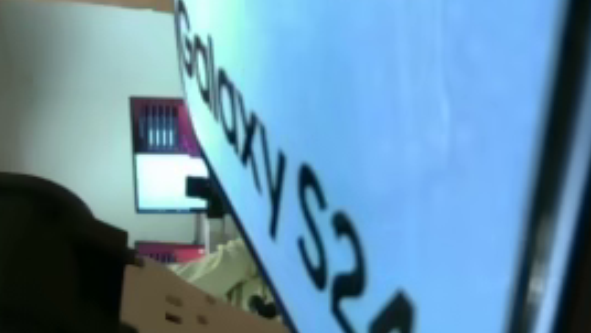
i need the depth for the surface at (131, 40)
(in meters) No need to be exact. 3.7 meters
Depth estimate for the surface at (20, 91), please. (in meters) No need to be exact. 3.7 meters
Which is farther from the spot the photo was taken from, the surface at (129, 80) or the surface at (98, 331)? the surface at (129, 80)
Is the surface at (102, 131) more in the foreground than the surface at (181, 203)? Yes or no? no
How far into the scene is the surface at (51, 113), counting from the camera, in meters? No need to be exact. 3.7 meters
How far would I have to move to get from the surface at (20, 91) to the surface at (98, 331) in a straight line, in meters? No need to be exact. 3.7 meters
